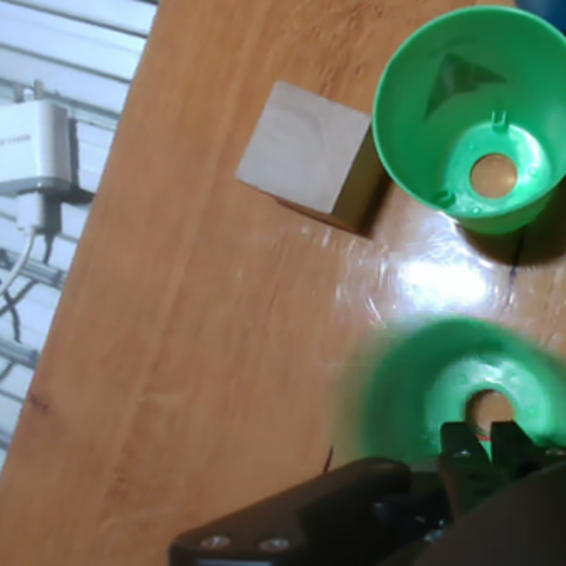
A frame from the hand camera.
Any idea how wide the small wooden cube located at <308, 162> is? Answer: 6.5 cm
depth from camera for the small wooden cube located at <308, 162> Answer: 32.6 cm
